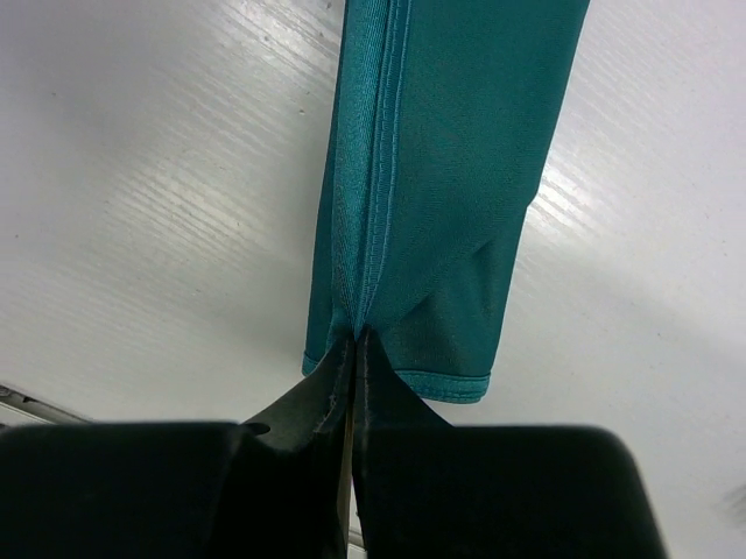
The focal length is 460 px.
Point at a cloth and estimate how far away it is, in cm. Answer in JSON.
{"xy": [451, 84], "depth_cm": 16.0}
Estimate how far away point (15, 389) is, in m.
0.186
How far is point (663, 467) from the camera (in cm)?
23.4
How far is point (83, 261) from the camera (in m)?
0.173
